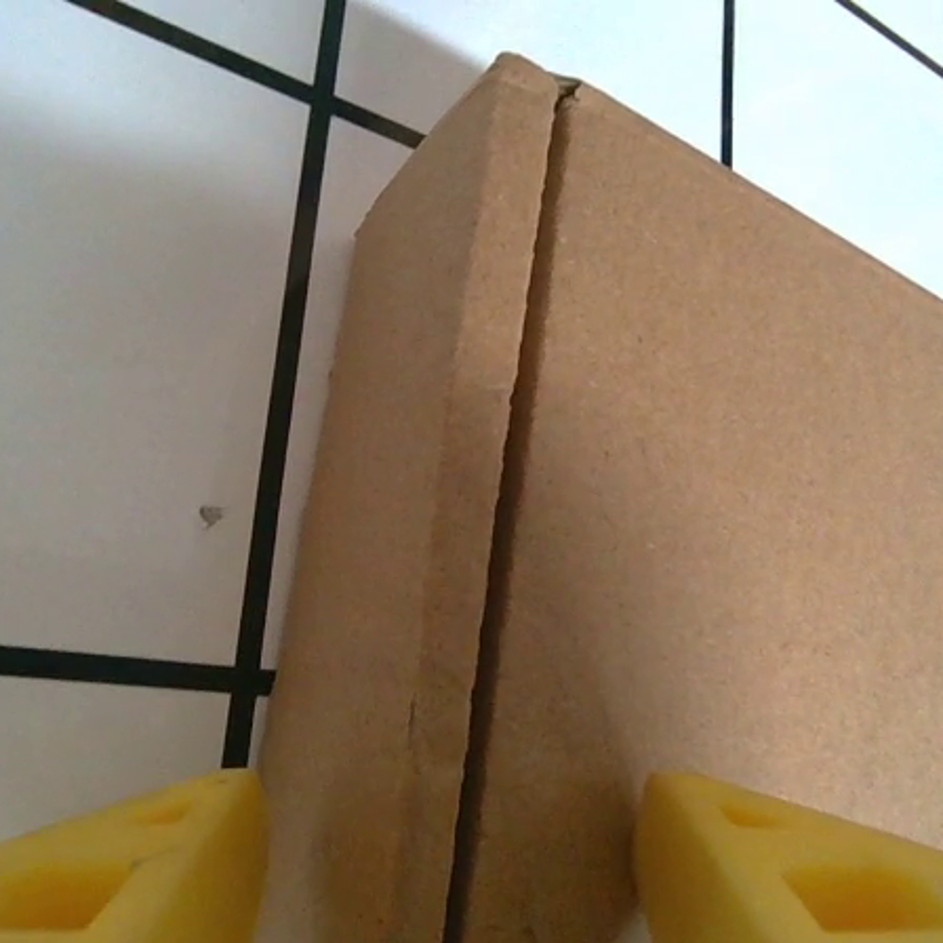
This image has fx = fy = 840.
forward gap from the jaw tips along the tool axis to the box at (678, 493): 2.7 cm
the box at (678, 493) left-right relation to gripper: Right
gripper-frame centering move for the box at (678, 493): 2.9 cm right, 2.7 cm up
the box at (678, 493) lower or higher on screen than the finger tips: Higher
